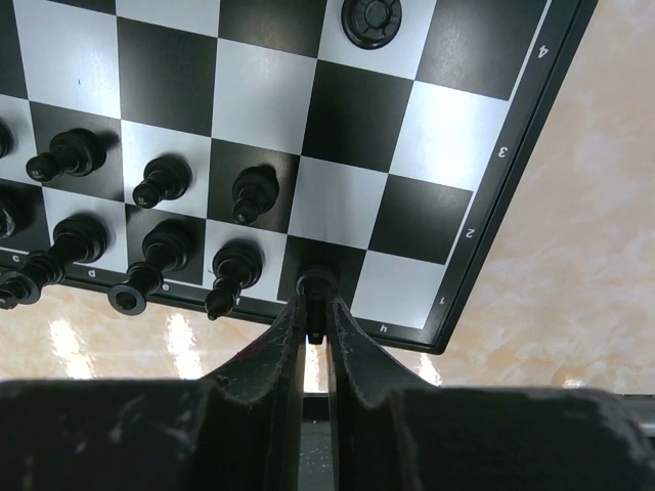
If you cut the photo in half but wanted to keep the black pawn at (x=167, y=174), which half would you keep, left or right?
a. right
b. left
b
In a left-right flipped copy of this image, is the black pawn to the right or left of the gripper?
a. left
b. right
b
